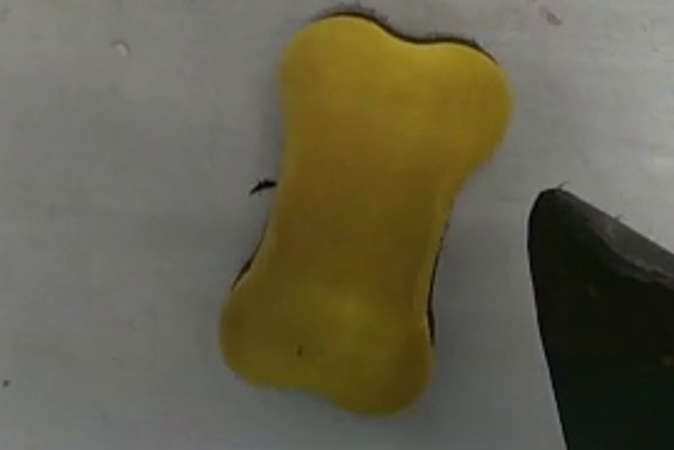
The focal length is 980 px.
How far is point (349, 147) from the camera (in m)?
0.166
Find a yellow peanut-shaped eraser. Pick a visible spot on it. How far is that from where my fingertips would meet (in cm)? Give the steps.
Where the fingertips would meet: pixel (250, 215), depth ≈ 14.9 cm
Yellow peanut-shaped eraser: pixel (366, 217), depth ≈ 16.9 cm
Forward = object depth - fingertip depth = 16.9 - 14.9 = 2.0 cm
Right of the fingertips ≈ 1.9 cm
Down from the fingertips ≈ 0.3 cm
Total distance = √(forward² + right² + down²) = √(2.0² + 1.9² + 0.3²) = 2.8 cm
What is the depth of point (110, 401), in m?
0.209
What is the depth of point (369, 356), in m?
0.176
